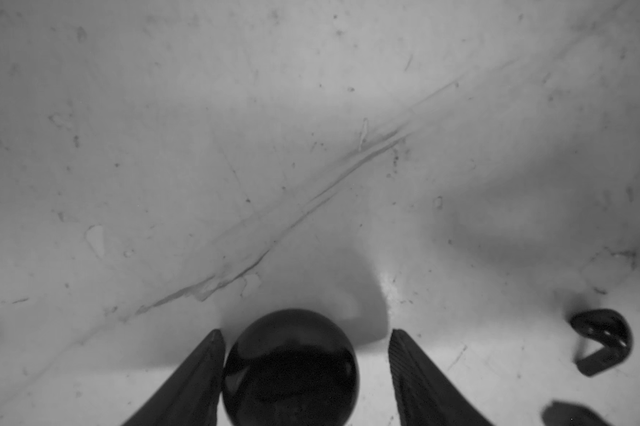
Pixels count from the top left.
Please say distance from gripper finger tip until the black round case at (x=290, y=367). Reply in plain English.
The black round case at (x=290, y=367) is 0.016 metres away.
